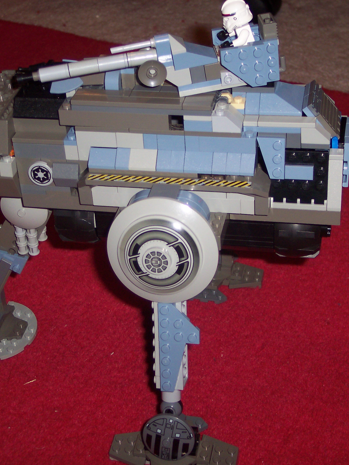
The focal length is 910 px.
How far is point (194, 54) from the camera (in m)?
0.508
